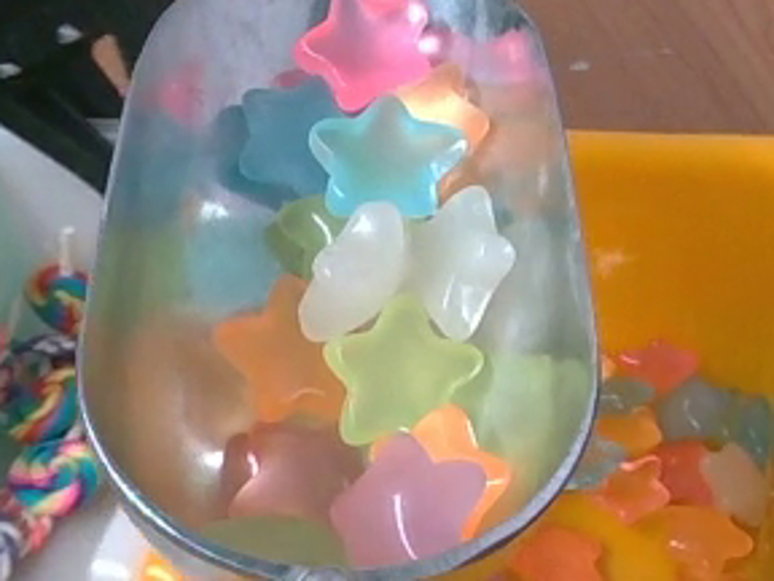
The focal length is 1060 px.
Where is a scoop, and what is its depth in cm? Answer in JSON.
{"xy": [339, 281], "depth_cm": 13.0}
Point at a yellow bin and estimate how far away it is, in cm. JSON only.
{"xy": [769, 227], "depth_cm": 25.3}
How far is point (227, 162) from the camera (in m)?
0.140
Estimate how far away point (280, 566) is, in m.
0.100
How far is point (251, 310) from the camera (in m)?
0.127
